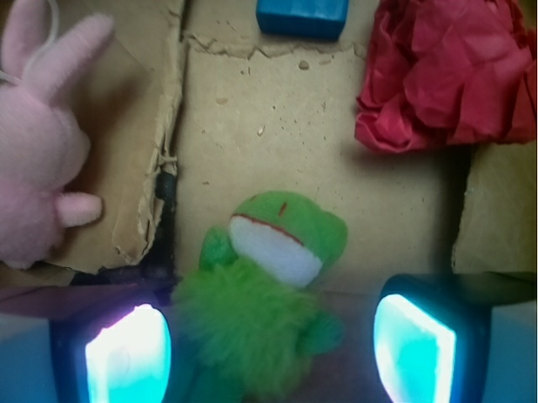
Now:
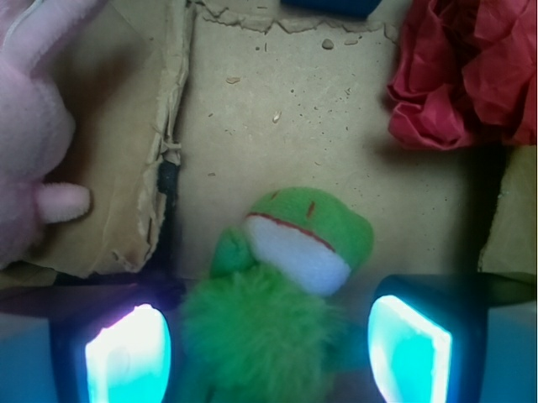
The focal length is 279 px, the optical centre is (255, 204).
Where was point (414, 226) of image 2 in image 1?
[391, 226]
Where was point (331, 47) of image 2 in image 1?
[307, 67]
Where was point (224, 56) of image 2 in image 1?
[213, 80]
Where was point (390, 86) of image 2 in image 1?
[358, 98]
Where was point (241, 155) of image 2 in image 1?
[231, 166]
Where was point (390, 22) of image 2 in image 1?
[359, 41]
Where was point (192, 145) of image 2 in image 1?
[188, 158]
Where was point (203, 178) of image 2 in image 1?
[198, 186]
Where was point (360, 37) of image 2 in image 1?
[332, 56]
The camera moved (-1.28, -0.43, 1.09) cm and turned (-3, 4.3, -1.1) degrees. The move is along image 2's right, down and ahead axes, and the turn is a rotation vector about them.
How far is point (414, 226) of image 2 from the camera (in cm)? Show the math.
In image 1: (391, 226)
Lens distortion: small
Corrected for the turn = (391, 226) rotated by (3, -4.3, 1.1) degrees = (365, 213)
Parallax in x = 365 - 414 = -49 px
Pixels from centre = 365 - 255 = 110 px
Depth = (focal length * move right - pixels from centre * move ahead) / parallax = (279 * (-1.28) - 110 * 1.09) / (-49) = (-357.12 - 119.9) / (-49) = -477.02 / (-49) = 9.7 cm
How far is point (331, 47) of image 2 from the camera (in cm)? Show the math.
In image 1: (307, 67)
Lens distortion: too large to triangulate
Depth by eye ~ 9.2 cm
